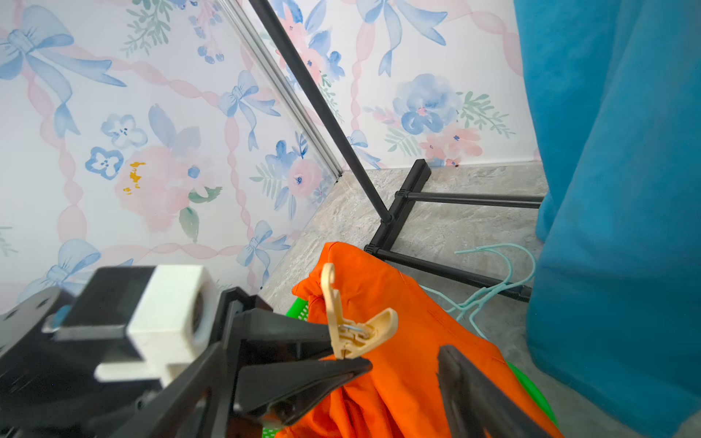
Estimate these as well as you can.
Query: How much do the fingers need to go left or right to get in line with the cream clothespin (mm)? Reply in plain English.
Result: That's 11 mm right.
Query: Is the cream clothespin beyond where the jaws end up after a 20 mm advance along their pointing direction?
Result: yes
